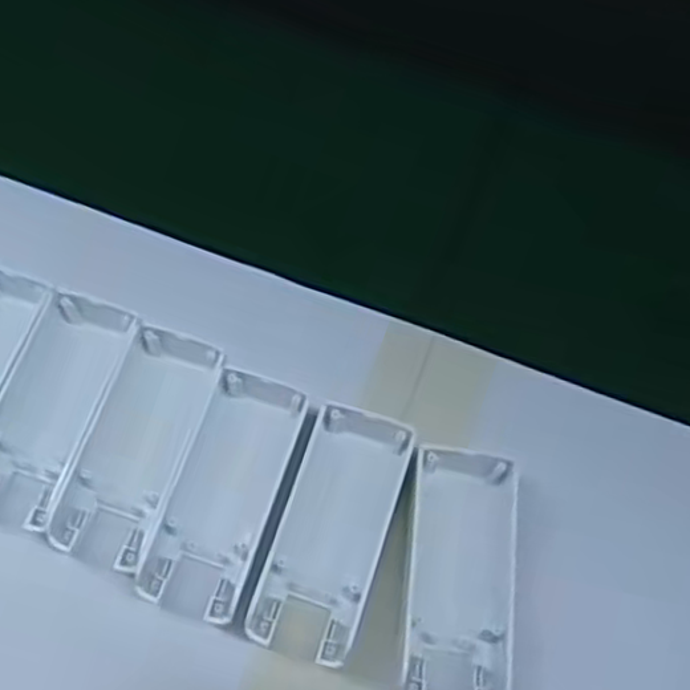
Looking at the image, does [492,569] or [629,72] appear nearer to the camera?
[492,569]

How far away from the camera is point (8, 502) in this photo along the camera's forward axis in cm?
39.9

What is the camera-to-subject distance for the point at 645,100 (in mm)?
533

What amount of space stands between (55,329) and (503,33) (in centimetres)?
32.3

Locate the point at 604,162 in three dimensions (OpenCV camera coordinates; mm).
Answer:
(153, -107, 547)

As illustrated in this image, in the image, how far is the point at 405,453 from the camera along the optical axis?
0.396m

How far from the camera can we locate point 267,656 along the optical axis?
1.209 ft

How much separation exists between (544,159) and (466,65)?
7.5cm

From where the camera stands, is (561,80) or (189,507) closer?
(189,507)

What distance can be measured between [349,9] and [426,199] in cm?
12.7

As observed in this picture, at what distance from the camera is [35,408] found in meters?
0.411

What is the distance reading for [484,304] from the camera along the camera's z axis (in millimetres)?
573

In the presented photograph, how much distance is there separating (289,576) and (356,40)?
1.135 ft

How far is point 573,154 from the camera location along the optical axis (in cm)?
55.1

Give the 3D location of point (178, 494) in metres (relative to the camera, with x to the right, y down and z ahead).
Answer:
(-0.076, 0.068, 0.400)

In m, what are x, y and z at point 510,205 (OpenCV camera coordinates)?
(0.101, -0.085, 0.561)

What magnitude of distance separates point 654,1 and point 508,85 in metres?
0.089

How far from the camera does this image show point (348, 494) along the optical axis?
0.405m

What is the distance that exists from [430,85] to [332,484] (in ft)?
0.923

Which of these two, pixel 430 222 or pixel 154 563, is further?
pixel 430 222

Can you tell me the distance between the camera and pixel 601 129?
54.4cm
